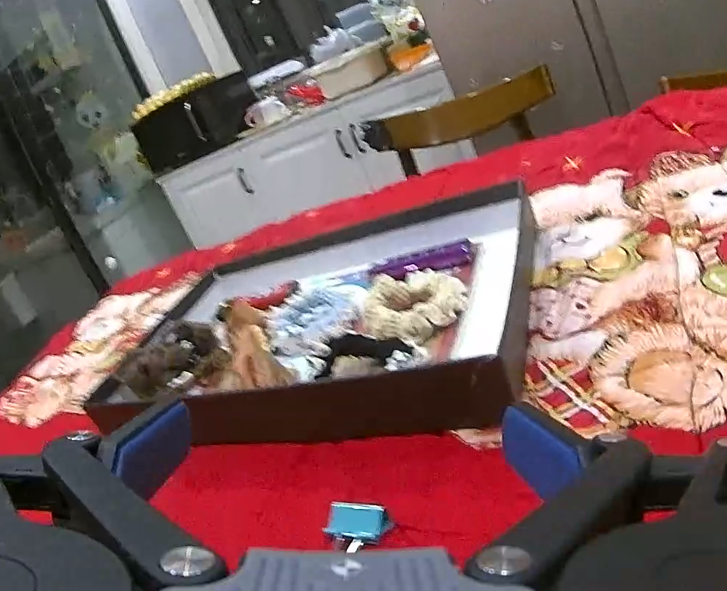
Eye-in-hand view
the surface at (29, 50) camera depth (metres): 1.80
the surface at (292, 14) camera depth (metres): 2.19
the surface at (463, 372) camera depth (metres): 0.24
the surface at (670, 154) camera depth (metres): 0.41
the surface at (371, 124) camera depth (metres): 1.22
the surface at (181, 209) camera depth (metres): 2.29
